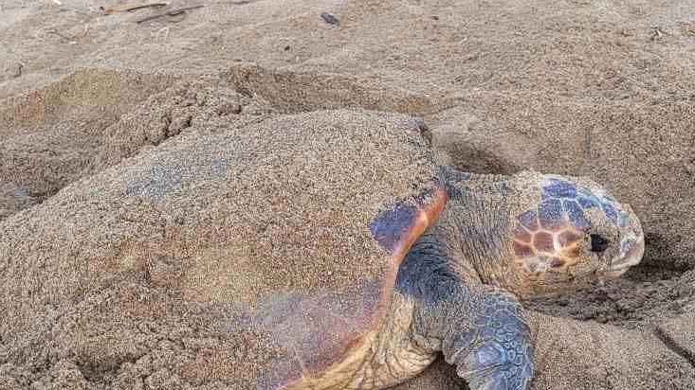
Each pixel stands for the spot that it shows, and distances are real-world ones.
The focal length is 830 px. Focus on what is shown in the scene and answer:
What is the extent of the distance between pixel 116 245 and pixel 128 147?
42.0 inches

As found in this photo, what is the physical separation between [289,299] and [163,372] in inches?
13.5

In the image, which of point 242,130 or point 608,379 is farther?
point 242,130

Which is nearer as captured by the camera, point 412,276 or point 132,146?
point 412,276

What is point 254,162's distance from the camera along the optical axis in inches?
85.4

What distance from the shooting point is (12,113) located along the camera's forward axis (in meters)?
3.67

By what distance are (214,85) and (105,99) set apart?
0.72 meters

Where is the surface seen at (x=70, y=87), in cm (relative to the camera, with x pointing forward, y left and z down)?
(376, 120, -46)

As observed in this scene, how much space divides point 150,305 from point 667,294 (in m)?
1.41

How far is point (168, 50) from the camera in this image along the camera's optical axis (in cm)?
396

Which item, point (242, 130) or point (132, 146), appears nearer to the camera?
point (242, 130)

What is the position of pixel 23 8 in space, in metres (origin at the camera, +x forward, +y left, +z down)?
(4.84, 1.79, -1.03)

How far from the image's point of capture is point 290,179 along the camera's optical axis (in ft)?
6.92

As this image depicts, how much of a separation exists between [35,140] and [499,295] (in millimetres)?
2120

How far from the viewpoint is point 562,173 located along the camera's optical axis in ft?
9.43

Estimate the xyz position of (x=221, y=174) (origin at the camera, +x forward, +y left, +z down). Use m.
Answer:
(2.15, 0.32, -0.05)

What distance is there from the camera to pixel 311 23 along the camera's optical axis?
4.05 meters

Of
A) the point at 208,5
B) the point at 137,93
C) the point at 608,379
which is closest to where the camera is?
the point at 608,379

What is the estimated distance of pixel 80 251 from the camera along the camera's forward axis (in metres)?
2.02

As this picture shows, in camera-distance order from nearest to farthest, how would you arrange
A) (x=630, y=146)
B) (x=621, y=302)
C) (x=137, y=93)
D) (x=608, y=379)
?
(x=608, y=379) < (x=621, y=302) < (x=630, y=146) < (x=137, y=93)

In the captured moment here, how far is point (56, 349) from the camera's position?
183cm

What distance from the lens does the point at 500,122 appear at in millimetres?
3053

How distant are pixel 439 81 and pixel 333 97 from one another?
0.43m
